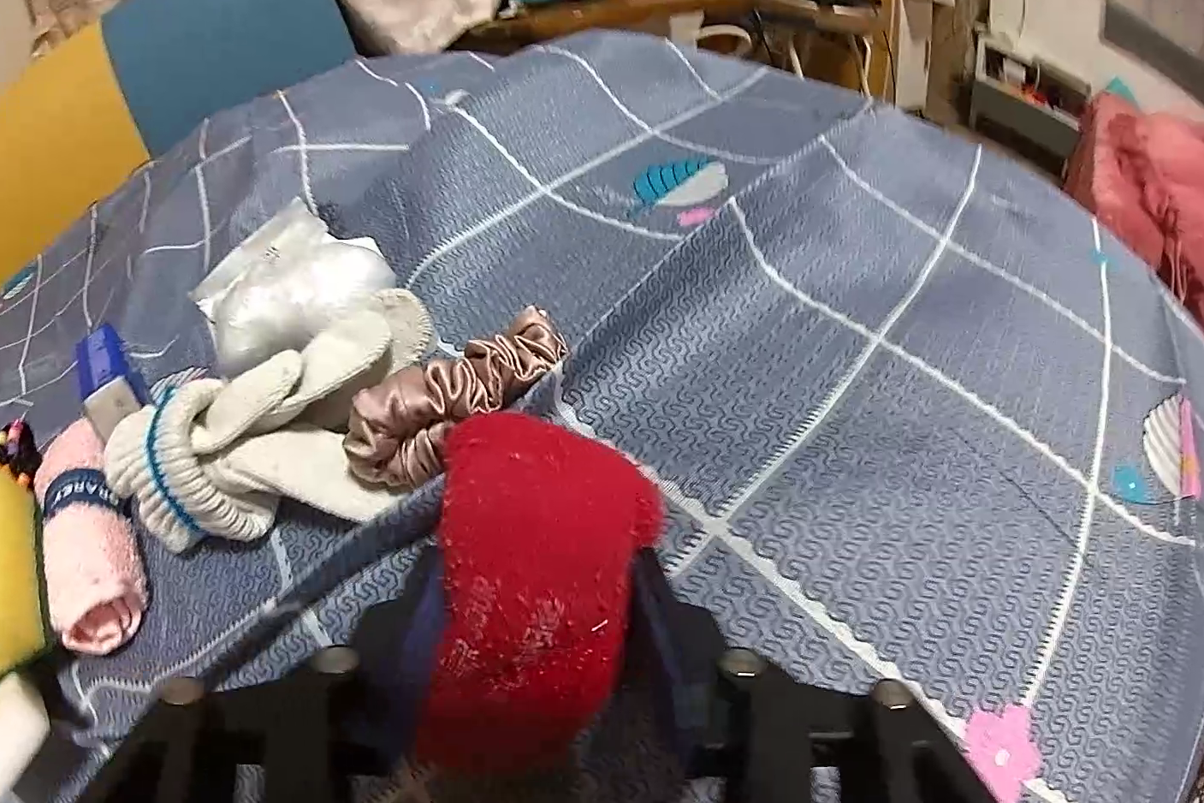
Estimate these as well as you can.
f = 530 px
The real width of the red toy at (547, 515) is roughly 3.8 cm.
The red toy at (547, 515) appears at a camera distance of 11.0 cm.
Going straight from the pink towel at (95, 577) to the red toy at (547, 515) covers 15.6 cm.
